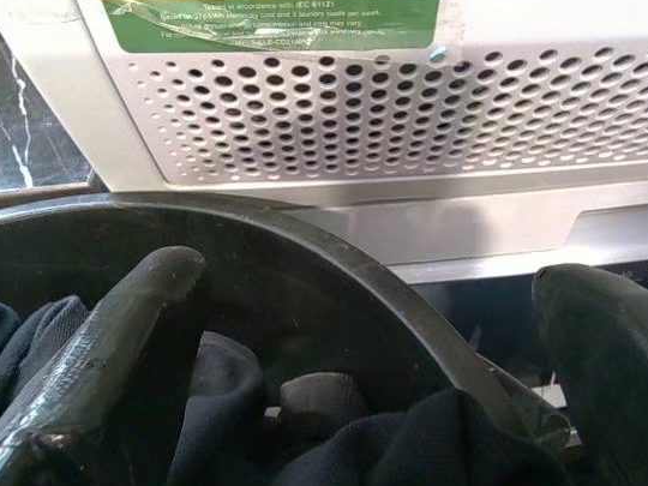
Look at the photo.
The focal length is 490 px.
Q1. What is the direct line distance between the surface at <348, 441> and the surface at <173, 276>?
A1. 46 mm

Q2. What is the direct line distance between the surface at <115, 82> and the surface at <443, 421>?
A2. 128 mm

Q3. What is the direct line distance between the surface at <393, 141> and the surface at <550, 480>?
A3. 117 mm

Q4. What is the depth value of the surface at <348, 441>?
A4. 94 mm

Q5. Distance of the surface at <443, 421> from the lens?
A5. 92 mm

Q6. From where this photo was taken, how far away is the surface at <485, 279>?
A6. 255 mm

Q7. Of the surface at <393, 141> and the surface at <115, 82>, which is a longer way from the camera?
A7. The surface at <393, 141>

